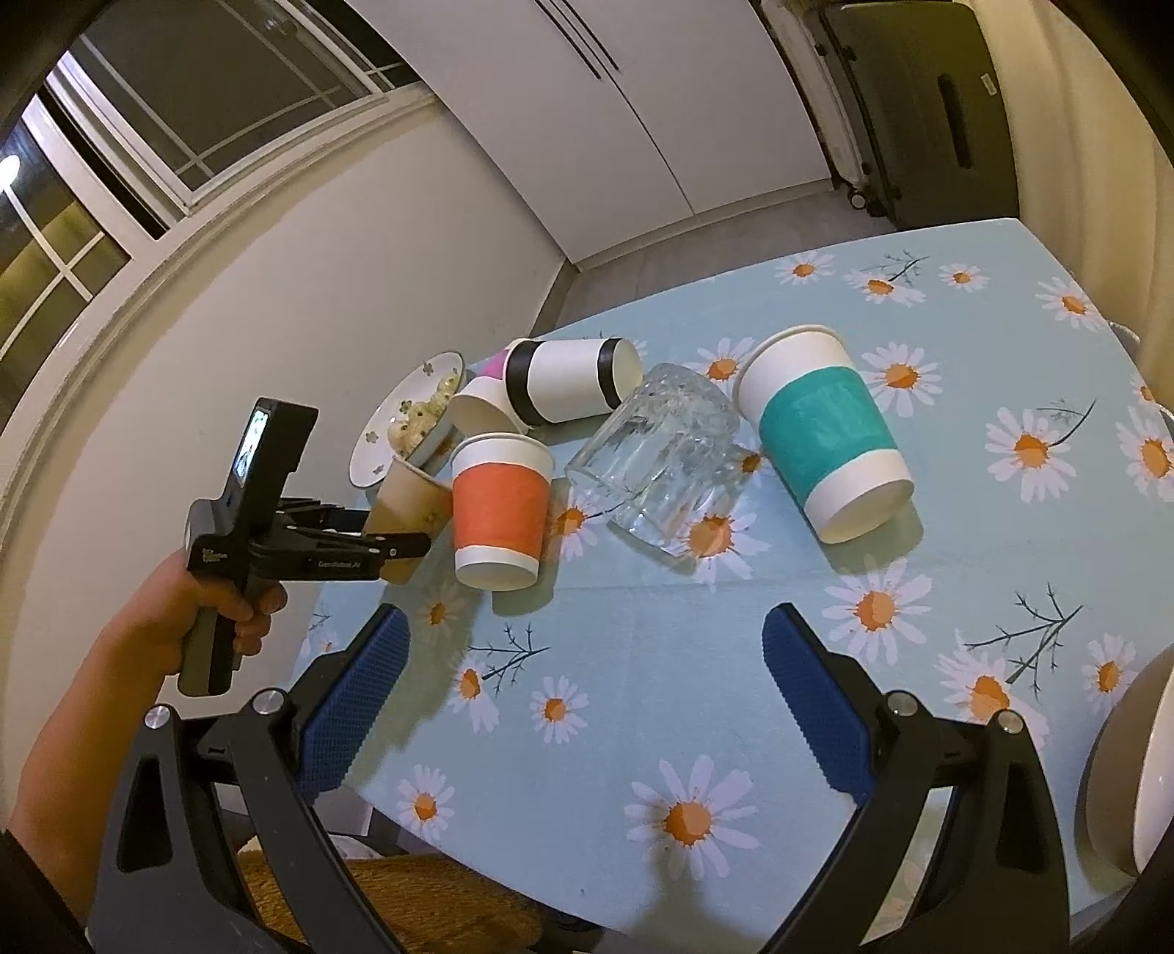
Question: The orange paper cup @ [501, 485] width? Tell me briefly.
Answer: Maybe 63 millimetres.

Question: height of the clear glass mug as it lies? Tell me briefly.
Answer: I'd say 65 millimetres.

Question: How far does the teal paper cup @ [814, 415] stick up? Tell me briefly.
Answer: It stands 70 millimetres high.

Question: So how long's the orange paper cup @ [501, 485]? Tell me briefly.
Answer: Looks like 107 millimetres.

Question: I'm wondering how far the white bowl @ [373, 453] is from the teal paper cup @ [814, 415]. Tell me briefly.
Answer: Around 534 millimetres, point to point.

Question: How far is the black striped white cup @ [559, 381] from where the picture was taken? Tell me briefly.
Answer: It's 328 millimetres away.

